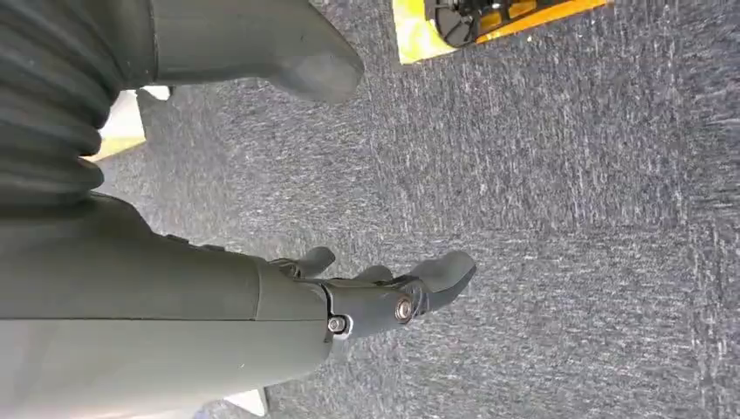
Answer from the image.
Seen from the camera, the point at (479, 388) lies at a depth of 0.694 m.
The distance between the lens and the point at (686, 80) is 0.449 m.
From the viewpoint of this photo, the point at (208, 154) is 1.046 m away.
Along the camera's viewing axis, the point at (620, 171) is 0.505 m out.
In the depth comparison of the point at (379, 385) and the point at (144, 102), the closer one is the point at (379, 385).
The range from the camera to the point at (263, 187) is 0.939 m.
